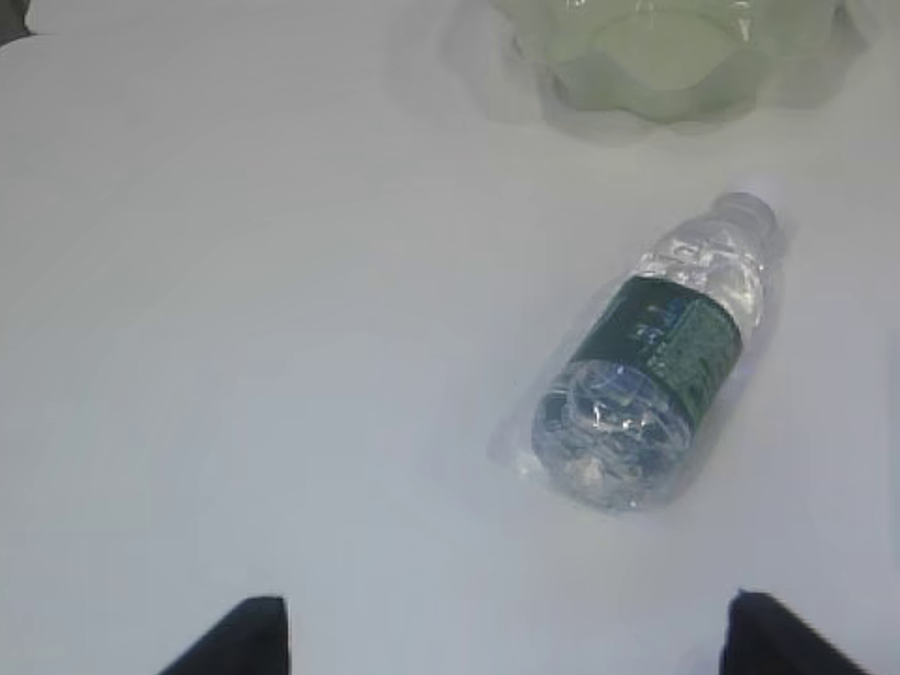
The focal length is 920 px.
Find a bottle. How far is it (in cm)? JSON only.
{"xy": [618, 421], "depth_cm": 34.8}
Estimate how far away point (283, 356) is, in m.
0.453
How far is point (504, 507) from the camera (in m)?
0.389
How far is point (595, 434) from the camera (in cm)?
35.1
